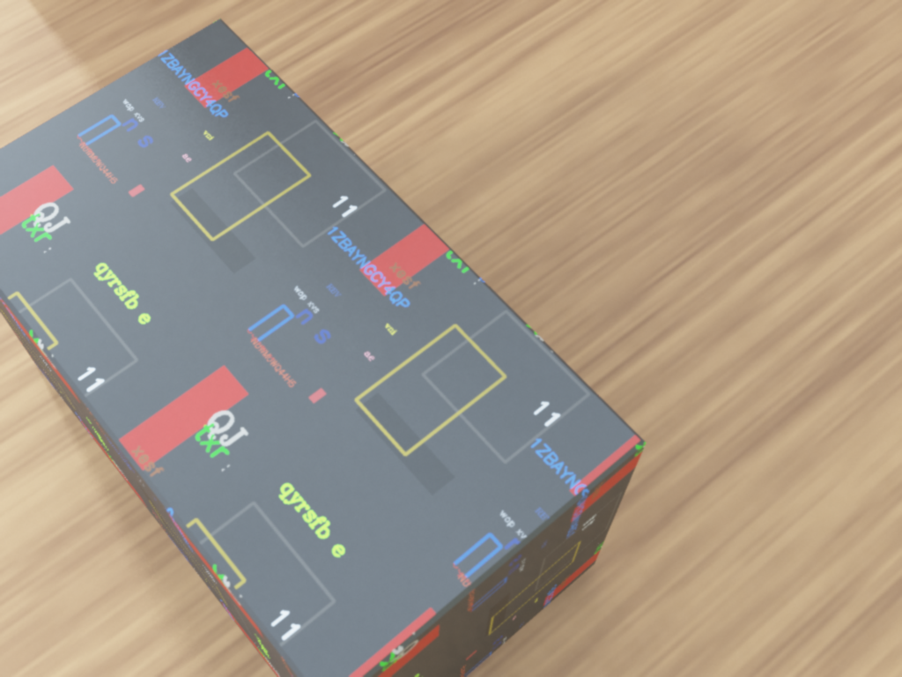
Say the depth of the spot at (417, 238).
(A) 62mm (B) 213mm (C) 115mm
(B)
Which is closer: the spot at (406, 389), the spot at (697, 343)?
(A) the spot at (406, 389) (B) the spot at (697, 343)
(A)
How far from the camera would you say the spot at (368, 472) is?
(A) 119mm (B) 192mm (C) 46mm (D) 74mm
(B)
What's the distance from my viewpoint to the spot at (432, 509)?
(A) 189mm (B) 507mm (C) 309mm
(A)
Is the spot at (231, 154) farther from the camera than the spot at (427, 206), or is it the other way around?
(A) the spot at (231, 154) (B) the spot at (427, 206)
(B)
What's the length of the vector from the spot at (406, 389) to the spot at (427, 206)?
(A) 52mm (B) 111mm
(B)
